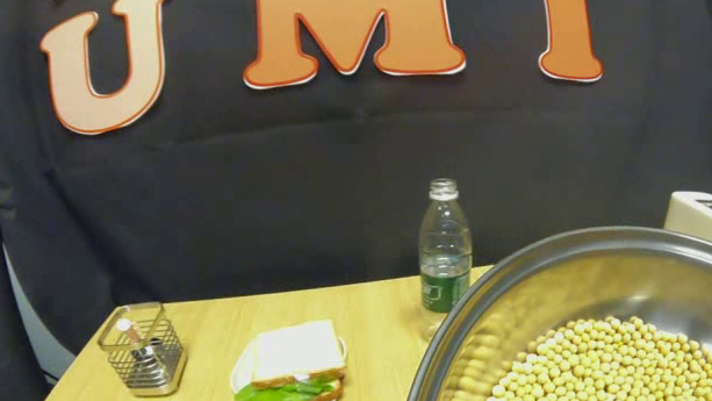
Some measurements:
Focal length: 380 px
<question>Of the spot at 568,131 and the spot at 655,236, which sits deeper in the scene?</question>
<answer>the spot at 568,131</answer>
<question>The spot at 640,231 closer than the spot at 434,370?</question>
<answer>no</answer>
<question>I'd like the distance from the camera to the spot at 595,307. Report lengths in inches.</question>
<answer>7.4 inches</answer>
<question>depth of the spot at 503,363
Report lengths in inches.</question>
<answer>6.5 inches</answer>
<question>Please tell me the depth of the spot at 641,365 as seen from the camera. Report lengths in inches.</question>
<answer>5.9 inches</answer>
<question>Distance from the spot at 503,363 to the spot at 595,307? Report lengths in inches.</question>
<answer>3.1 inches</answer>
